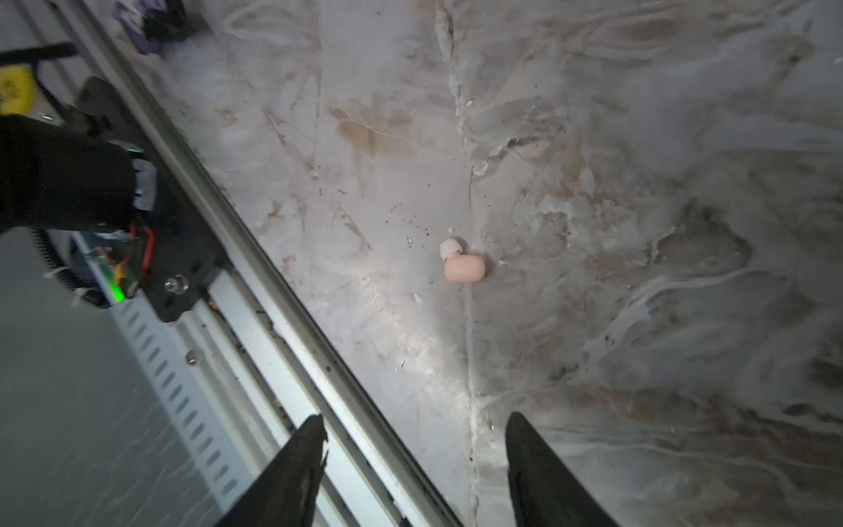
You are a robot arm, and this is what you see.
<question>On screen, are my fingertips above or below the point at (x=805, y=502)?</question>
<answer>Above.</answer>
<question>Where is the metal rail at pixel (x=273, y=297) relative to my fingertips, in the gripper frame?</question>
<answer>Left: 3.7 inches, down: 0.9 inches, forward: 4.3 inches.</answer>
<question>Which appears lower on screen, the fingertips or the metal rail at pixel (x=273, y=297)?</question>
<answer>The fingertips.</answer>
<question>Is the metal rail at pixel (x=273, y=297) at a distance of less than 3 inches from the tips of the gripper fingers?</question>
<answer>Nope.</answer>
